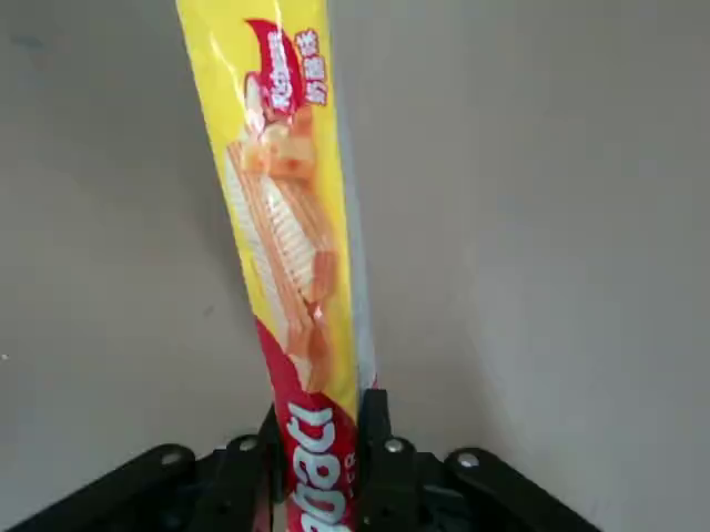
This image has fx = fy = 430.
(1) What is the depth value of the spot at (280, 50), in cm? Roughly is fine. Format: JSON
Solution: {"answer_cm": 8}
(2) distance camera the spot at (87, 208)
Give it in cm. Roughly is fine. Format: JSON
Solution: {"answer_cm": 29}
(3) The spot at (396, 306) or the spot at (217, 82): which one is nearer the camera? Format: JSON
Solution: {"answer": "spot at (217, 82)"}
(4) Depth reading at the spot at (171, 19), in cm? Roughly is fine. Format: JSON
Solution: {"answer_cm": 27}
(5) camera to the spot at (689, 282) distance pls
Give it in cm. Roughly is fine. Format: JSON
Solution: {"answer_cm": 32}
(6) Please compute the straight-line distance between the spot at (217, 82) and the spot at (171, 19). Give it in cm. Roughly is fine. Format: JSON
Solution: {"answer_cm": 24}
